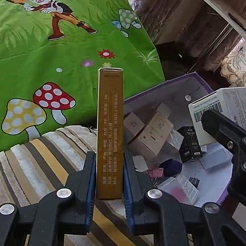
Input: How wide do my fingers need to spread to hold the narrow gold box @ (109, 131), in mm?
Output: 15 mm.
